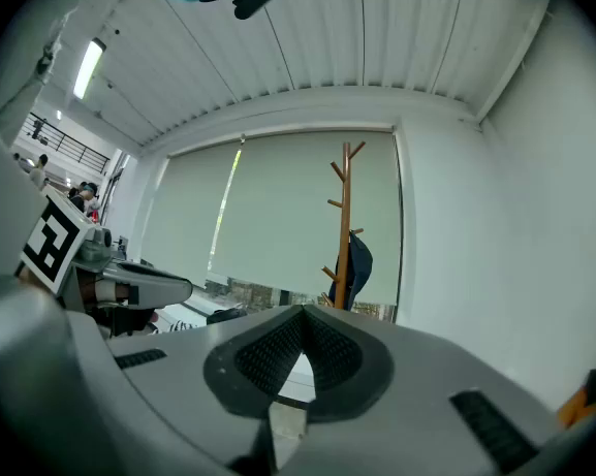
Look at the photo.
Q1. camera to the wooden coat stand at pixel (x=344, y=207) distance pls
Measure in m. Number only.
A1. 0.57

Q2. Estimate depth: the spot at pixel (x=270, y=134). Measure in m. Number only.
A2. 1.57

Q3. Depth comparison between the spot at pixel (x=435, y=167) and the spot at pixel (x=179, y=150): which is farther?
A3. spot at pixel (x=179, y=150)

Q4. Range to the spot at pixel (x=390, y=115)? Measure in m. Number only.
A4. 1.12

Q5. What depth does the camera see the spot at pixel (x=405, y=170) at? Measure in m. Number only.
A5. 1.07

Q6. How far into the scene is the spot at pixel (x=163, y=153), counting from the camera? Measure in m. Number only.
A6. 2.03

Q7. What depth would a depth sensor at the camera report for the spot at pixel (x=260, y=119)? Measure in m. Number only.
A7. 1.47

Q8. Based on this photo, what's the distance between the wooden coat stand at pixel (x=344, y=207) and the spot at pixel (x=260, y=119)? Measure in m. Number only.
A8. 1.63

